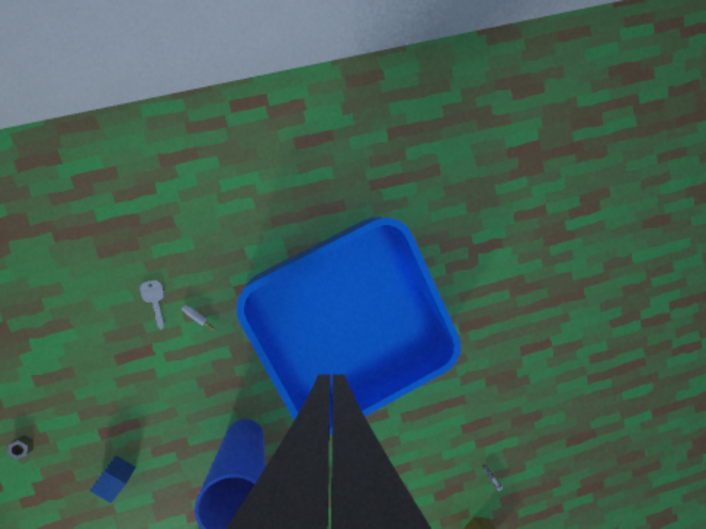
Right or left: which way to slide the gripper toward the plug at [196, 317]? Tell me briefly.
Left for the plug at [196, 317].
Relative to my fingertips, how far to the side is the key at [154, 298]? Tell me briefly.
20 centimetres to the left or so.
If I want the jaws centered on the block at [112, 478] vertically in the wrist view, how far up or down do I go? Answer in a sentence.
Move 22 centimetres down.
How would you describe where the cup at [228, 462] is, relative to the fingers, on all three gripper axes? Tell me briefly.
10 centimetres to the left, 17 centimetres down and 17 centimetres forward.
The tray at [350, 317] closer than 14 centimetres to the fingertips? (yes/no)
No
